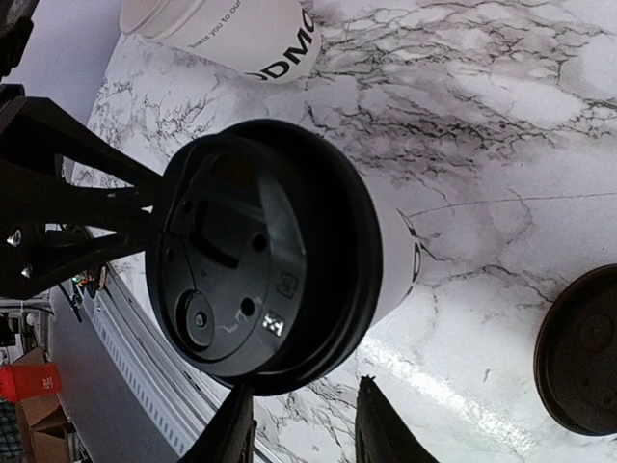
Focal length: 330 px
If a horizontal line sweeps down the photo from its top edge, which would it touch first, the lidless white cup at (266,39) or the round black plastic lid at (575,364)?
the lidless white cup
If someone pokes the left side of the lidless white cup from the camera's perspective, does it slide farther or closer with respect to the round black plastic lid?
closer
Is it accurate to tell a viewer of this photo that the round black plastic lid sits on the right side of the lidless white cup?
yes
